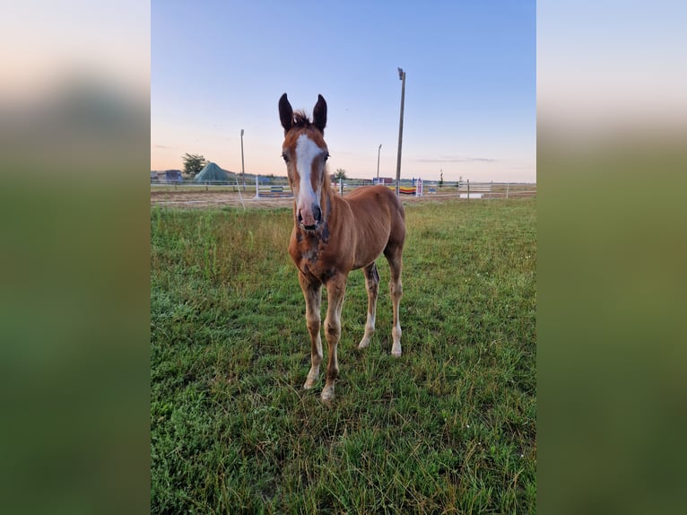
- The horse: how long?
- 1.35m
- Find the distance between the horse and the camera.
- 1.57m
